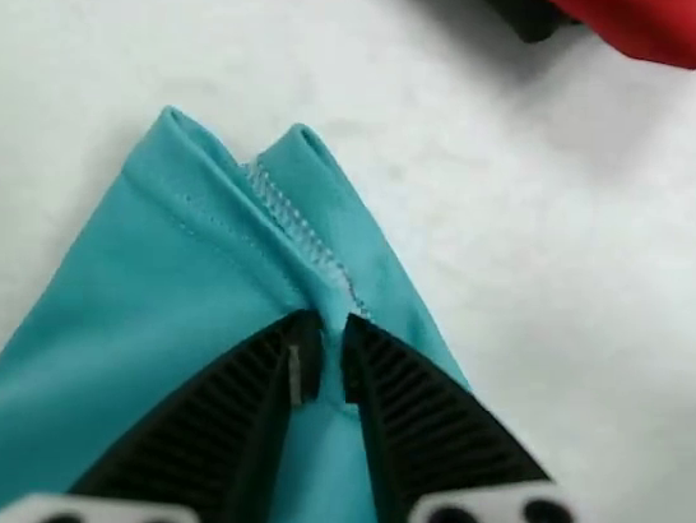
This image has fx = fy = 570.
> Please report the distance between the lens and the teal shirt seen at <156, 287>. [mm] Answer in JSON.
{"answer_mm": 159}
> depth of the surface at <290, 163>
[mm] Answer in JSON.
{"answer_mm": 158}
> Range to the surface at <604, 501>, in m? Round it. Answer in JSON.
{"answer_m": 0.19}
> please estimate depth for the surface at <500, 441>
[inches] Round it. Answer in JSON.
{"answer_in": 4}
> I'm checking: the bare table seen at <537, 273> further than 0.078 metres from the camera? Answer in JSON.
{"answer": true}
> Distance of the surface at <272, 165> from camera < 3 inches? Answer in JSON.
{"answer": false}
